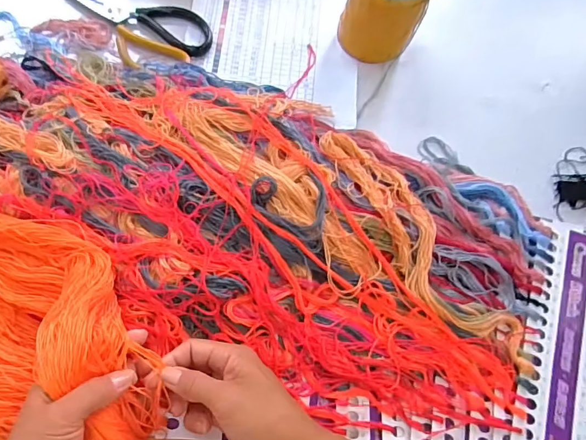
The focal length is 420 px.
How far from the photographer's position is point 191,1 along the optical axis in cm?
56.5

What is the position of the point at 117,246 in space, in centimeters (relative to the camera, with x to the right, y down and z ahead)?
(-16.5, 2.5, 37.6)

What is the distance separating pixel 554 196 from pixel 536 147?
0.067 m

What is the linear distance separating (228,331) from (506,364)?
25.0 cm

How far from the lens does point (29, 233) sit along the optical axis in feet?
1.121

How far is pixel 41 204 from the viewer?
375 mm

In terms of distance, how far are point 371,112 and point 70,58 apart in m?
0.359

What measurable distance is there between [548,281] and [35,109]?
550mm

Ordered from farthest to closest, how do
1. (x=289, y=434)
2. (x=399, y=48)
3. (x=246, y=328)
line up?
(x=399, y=48) > (x=246, y=328) > (x=289, y=434)

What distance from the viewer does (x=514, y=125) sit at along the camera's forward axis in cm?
56.4

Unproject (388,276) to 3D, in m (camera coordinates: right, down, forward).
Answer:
(0.087, 0.056, 0.422)

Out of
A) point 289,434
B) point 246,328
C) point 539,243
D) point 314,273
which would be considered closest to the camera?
point 289,434

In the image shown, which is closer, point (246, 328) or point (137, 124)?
point (246, 328)

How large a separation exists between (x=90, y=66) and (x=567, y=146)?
1.809ft

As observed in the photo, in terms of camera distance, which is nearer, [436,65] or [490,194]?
[490,194]

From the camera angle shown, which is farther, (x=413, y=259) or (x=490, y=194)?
(x=490, y=194)

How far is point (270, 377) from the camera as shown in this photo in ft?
0.993

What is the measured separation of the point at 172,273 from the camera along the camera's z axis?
36.9cm

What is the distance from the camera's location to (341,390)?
0.378 m

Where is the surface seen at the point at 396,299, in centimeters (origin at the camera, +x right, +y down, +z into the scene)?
(9.4, 7.8, 41.7)

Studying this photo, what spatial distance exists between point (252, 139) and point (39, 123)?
22.0cm

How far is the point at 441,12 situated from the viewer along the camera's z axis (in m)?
0.625

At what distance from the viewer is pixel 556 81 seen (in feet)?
1.975
